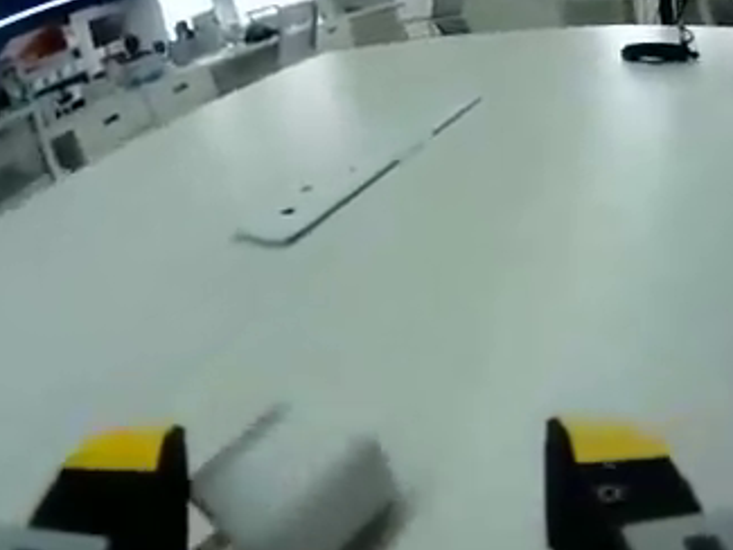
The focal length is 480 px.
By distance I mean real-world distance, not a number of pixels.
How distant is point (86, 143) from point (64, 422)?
1995 millimetres

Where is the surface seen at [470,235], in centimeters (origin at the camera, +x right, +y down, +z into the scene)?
(5.5, -2.0, 24.9)

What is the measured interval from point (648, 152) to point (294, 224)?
0.243 metres

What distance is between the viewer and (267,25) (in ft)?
8.304

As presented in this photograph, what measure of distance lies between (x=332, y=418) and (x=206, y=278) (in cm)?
14.6

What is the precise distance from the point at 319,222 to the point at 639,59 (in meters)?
0.438

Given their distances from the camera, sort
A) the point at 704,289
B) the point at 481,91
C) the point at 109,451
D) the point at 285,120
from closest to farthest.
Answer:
the point at 109,451 < the point at 704,289 < the point at 481,91 < the point at 285,120

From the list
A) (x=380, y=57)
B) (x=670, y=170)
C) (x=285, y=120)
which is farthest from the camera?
(x=380, y=57)

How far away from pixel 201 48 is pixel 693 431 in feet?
12.769

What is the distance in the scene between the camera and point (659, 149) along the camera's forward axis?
0.268 meters

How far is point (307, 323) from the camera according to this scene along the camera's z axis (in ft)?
0.723

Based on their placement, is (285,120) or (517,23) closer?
(285,120)

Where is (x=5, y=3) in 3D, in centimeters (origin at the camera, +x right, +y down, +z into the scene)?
(-461.0, -323.1, 395.3)

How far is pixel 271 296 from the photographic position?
0.809 ft

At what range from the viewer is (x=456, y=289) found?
0.214 metres

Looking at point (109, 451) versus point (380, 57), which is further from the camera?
point (380, 57)

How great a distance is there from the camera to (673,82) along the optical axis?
0.369 meters

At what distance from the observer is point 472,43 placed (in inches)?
28.91

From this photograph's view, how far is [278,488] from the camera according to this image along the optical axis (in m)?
0.109

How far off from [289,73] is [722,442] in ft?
3.207

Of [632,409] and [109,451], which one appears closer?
[109,451]

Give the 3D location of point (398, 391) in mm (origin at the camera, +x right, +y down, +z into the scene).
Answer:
(12, 43, 174)

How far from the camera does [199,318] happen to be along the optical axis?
0.243 m
